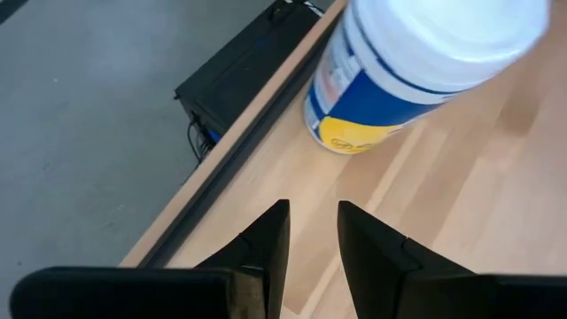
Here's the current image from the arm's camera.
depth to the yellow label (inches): 11.0
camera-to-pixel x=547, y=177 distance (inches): 15.2
